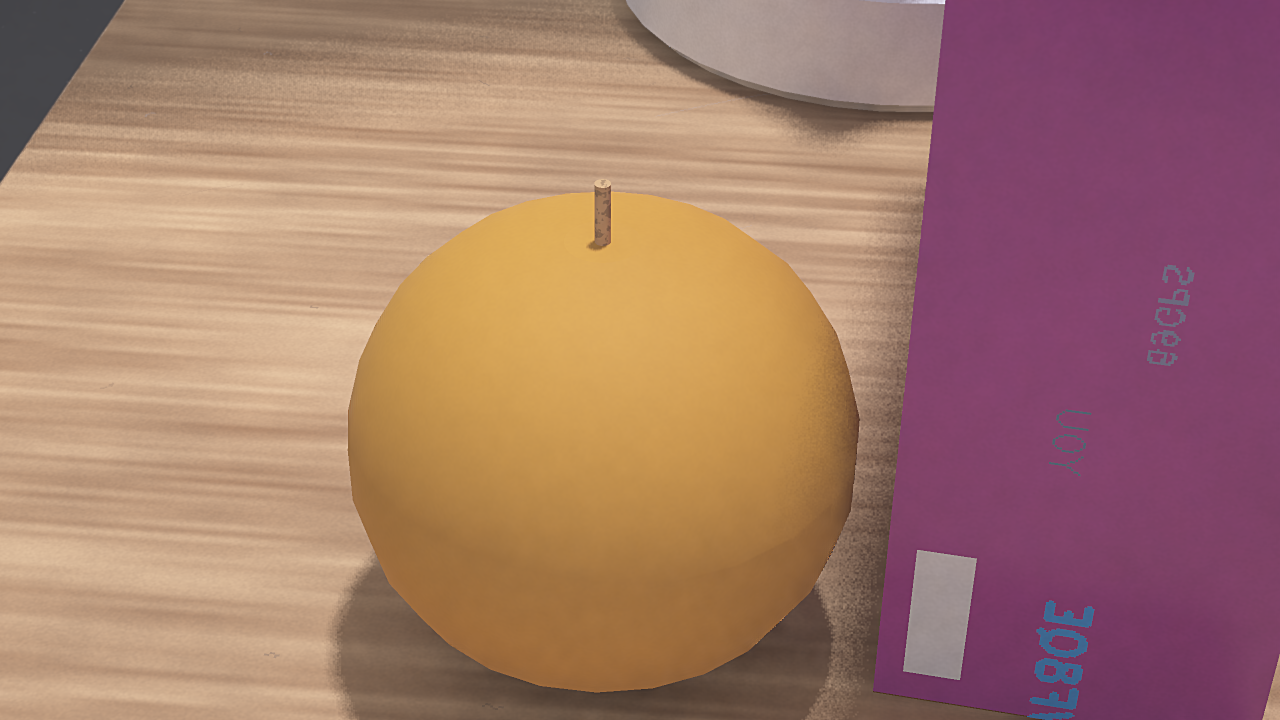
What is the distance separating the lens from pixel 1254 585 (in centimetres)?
30.5

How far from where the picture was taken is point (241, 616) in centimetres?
35.0

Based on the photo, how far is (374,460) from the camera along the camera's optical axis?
306 mm

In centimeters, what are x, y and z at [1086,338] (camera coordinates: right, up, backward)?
(6.3, 0.3, -28.6)

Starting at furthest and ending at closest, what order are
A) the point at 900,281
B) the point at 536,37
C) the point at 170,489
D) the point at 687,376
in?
1. the point at 536,37
2. the point at 900,281
3. the point at 170,489
4. the point at 687,376

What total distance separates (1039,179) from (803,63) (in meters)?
0.222

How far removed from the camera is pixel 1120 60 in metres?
0.261

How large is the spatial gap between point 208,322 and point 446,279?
128 millimetres

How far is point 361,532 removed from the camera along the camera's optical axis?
368 mm

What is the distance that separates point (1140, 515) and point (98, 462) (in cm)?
19.5

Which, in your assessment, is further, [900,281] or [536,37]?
[536,37]

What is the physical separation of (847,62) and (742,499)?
215mm

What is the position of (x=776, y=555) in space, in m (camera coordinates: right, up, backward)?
(0.020, -0.029, -0.302)

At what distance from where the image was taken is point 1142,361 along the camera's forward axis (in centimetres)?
28.6

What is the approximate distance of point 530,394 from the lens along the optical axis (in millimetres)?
291

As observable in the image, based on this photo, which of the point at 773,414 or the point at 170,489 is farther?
the point at 170,489

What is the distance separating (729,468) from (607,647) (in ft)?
0.109

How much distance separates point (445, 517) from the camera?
0.972ft

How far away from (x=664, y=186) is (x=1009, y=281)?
191mm

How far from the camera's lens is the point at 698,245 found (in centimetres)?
30.9

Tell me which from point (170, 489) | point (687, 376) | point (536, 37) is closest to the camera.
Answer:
point (687, 376)

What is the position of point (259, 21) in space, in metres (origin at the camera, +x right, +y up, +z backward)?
(-0.100, 0.089, -0.533)
